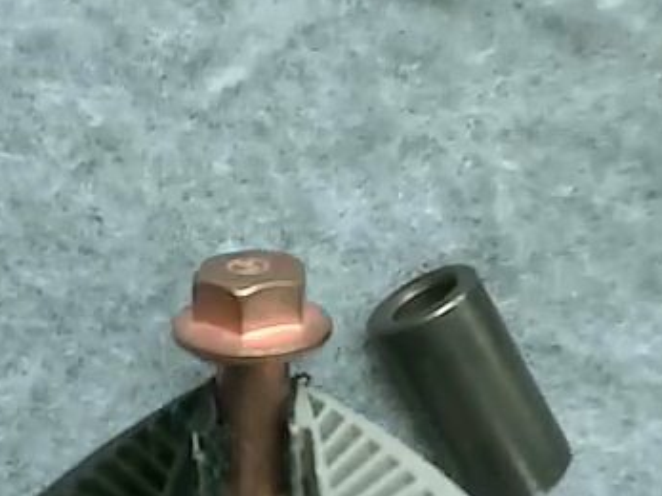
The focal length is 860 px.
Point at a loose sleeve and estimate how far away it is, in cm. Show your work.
Position in the image: (474, 382)
Opposite edges: (419, 419), (524, 360)
Apparent size = √((524 − 419)² + (419 − 360)²) = 120 px
True size ≈ 1.8 cm
Distance = focal length × true size / apparent size = 860 × 1.8 / 120 = 12.9 cm
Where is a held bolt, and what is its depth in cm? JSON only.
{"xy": [254, 327], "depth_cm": 11.2}
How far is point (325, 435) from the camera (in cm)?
11.7
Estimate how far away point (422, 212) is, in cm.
13.4
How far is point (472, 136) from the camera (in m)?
0.132
